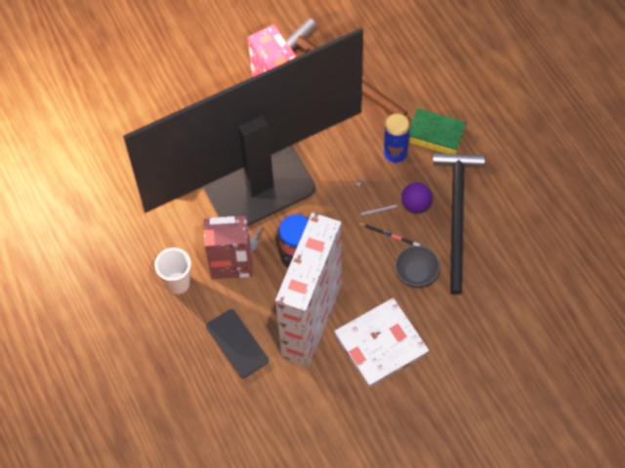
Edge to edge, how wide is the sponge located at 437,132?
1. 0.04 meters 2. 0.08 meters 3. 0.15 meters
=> 2. 0.08 meters
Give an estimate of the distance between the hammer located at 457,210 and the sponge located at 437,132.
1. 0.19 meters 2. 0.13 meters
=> 1. 0.19 meters
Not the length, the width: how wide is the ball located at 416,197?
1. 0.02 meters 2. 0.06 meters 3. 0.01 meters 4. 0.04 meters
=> 2. 0.06 meters
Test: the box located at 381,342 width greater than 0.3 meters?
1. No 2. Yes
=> 1. No
